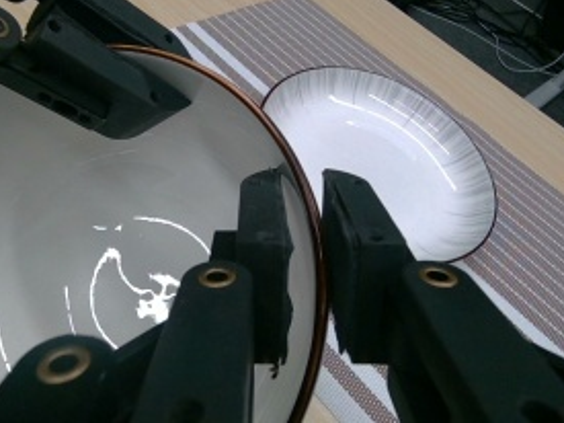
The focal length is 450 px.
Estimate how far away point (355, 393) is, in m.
0.242
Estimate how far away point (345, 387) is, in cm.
24.2
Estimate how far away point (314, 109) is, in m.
0.362
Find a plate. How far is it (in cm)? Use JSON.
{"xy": [364, 128], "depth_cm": 36.9}
